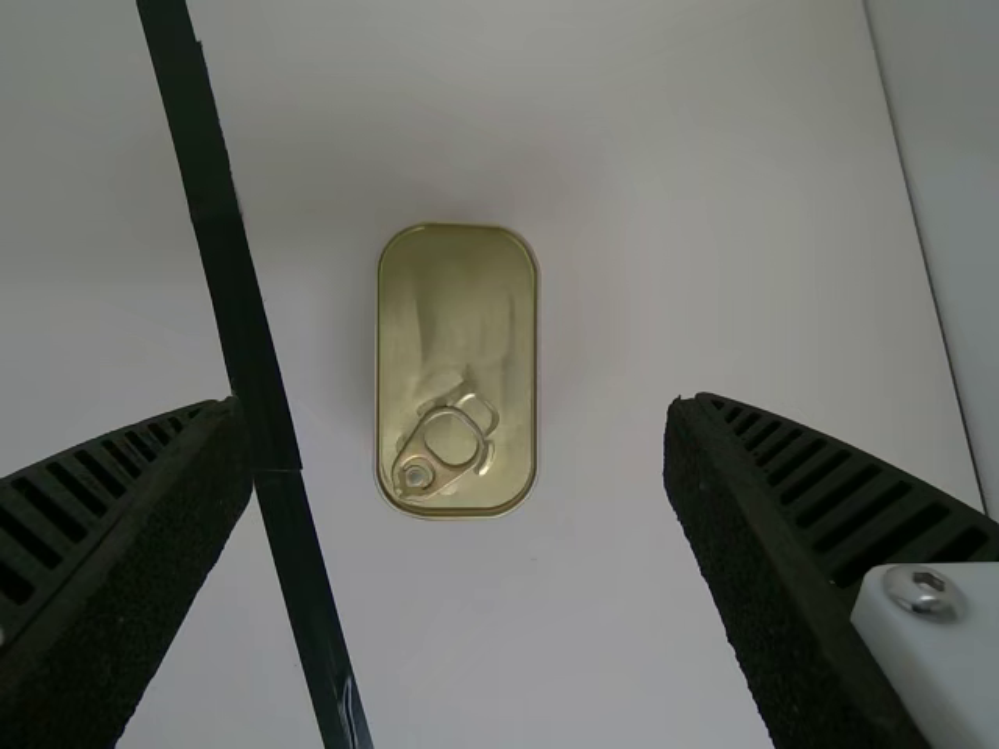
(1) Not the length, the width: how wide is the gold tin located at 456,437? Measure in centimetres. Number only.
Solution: 5.3
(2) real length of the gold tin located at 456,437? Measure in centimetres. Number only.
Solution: 10.0
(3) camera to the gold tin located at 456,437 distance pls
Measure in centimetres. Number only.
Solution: 21.1
